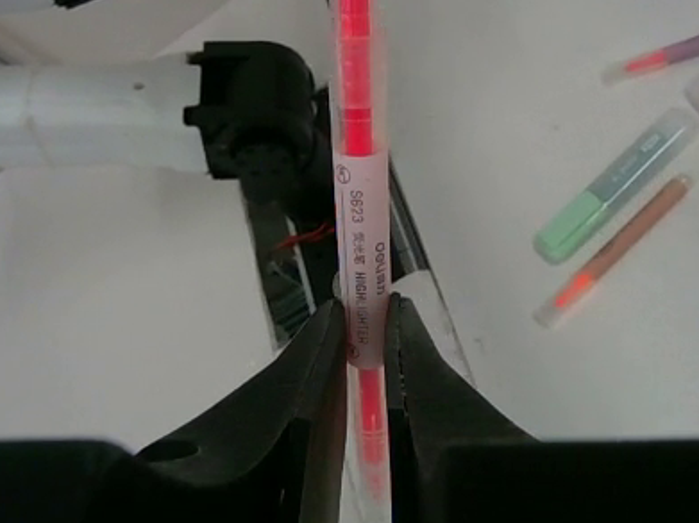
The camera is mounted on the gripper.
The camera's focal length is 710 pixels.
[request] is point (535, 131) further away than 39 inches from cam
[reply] no
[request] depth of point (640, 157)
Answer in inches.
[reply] That's 16.1 inches.
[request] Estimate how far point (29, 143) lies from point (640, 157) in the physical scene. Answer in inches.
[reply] Best guess: 14.4 inches.
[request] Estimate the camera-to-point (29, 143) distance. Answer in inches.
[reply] Somewhere near 17.0 inches.
